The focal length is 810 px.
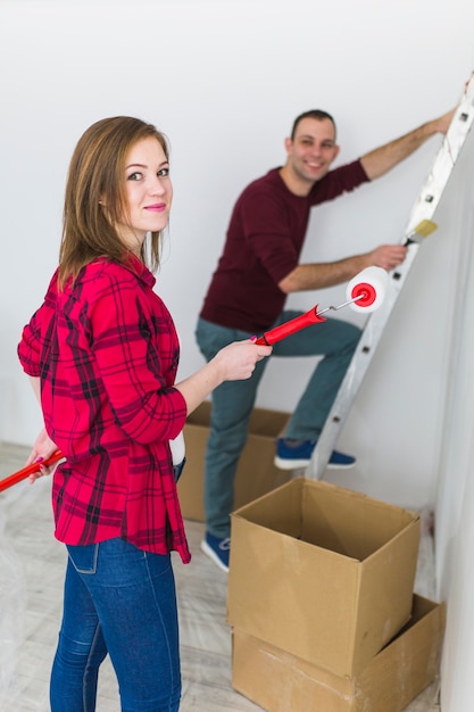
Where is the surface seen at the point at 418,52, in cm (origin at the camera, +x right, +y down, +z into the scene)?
(55, -92, 245)

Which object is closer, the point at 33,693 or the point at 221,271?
the point at 33,693

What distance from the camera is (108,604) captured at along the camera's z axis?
1.31 metres

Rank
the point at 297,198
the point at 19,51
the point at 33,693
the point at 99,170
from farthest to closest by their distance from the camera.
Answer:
the point at 19,51, the point at 297,198, the point at 33,693, the point at 99,170

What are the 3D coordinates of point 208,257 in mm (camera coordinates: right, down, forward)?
(-101, -349, 2871)

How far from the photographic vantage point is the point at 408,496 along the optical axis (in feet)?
9.38

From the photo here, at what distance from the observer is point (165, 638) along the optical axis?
4.38 feet

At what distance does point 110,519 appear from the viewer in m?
1.29

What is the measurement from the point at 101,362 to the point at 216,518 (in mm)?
1427

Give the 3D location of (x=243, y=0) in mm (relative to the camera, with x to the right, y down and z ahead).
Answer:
(22, -1129, 2570)

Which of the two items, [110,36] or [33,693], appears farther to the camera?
[110,36]

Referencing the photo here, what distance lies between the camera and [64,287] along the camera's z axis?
1.25m

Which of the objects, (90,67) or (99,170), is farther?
(90,67)

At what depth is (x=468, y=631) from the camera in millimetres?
1474

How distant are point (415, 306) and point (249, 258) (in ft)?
2.08

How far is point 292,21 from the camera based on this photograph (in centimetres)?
254

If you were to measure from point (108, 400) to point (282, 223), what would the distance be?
116 centimetres

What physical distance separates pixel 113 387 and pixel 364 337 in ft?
3.48

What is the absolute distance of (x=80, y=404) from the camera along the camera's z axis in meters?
1.26

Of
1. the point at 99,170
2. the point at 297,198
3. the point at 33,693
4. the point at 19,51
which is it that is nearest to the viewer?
the point at 99,170

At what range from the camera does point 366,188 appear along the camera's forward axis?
2.63 meters

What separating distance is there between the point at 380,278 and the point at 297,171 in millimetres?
1006

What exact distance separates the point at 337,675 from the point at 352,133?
5.43 ft
